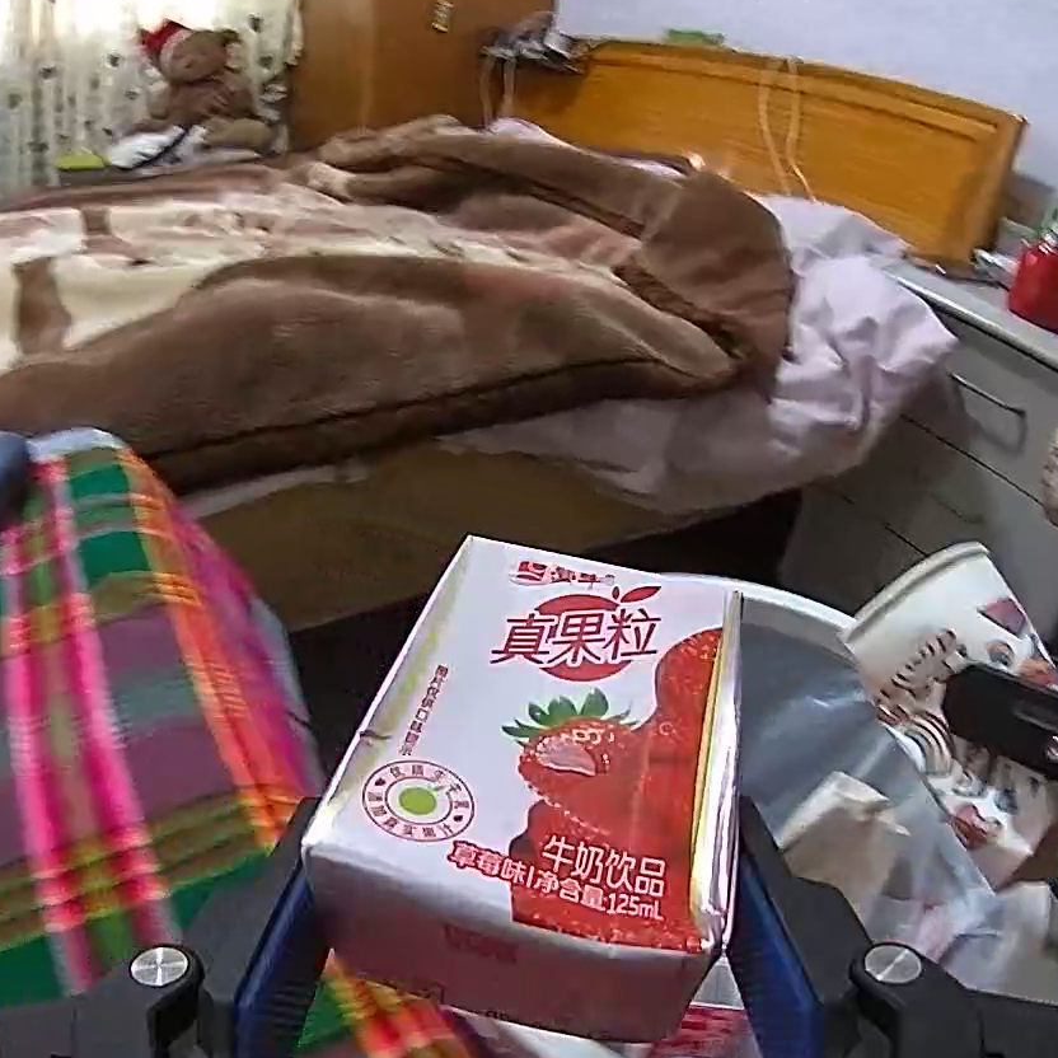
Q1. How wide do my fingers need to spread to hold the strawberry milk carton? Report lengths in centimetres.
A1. 5.1 centimeters

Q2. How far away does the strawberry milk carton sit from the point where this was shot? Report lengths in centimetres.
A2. 9.4 centimeters

